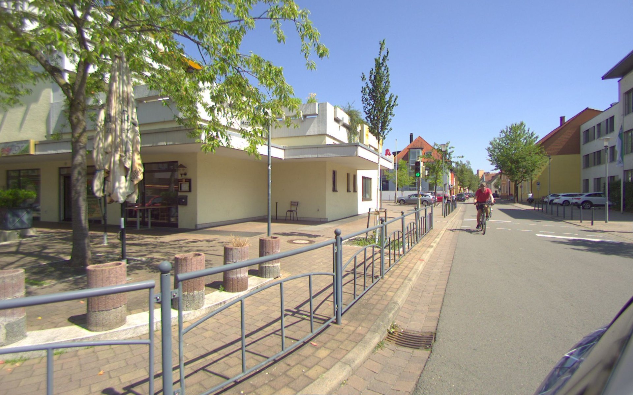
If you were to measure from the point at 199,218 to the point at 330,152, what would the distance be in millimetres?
5360

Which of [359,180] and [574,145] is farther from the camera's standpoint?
[574,145]

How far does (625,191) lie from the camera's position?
2362cm

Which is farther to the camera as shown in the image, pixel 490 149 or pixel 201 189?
pixel 490 149

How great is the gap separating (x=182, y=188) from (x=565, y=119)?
204 feet

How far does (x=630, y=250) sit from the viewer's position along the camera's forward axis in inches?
362

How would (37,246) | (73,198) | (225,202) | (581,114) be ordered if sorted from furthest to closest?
(581,114)
(225,202)
(37,246)
(73,198)

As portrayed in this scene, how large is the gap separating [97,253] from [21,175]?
14866mm

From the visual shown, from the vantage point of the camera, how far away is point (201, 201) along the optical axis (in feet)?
39.0

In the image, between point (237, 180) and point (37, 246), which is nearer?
point (37, 246)

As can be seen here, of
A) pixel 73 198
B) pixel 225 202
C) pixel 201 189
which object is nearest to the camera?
pixel 73 198

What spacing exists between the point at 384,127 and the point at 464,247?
12.6 feet

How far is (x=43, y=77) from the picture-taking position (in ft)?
10.6

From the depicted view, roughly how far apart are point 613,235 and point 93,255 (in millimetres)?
16903

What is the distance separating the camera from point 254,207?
49.4 ft

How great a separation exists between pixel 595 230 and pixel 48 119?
81.1 feet

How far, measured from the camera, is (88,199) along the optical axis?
247 inches

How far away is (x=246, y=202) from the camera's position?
14.5 m

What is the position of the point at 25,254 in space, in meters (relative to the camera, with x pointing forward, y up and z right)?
(7.12, -1.27, -6.25)

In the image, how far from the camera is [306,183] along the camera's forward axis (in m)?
15.2

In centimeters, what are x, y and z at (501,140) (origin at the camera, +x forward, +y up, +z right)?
(4882, 766, 2826)

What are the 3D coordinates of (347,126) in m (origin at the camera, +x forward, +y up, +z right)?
(17.83, 3.54, 1.94)

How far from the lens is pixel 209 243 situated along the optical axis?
28.1 feet
